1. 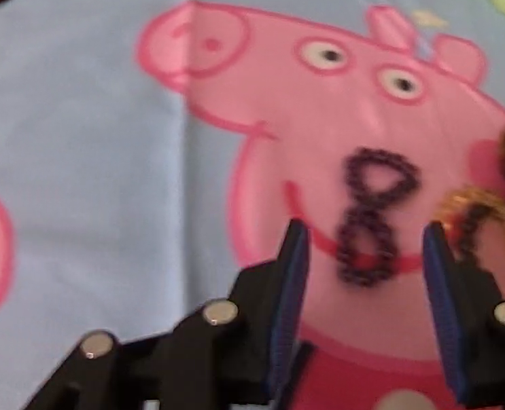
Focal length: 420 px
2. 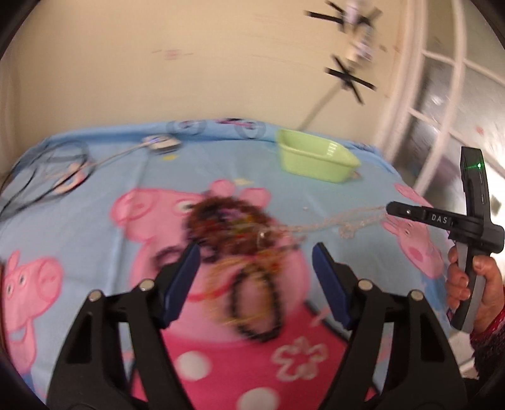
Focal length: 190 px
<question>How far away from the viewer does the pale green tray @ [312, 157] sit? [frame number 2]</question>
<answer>33.7 centimeters or so.</answer>
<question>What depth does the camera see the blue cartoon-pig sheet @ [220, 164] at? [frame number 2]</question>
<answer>Close to 35.1 centimeters.</answer>
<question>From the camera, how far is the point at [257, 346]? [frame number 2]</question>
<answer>Looks like 12.3 centimeters.</answer>
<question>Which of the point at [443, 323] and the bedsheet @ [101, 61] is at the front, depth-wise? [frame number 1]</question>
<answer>The point at [443, 323] is in front.</answer>
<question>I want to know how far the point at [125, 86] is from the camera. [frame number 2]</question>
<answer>32.3 centimeters or so.</answer>
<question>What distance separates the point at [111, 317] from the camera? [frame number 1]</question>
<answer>I'd say 13.3 centimeters.</answer>
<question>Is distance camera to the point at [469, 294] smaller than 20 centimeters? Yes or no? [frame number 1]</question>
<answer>Yes.</answer>
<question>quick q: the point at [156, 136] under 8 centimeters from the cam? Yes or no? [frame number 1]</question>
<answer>No.</answer>
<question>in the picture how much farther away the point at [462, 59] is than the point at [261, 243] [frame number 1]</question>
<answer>Close to 8.4 centimeters.</answer>
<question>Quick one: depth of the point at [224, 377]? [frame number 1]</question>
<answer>It's 7.3 centimeters away.</answer>
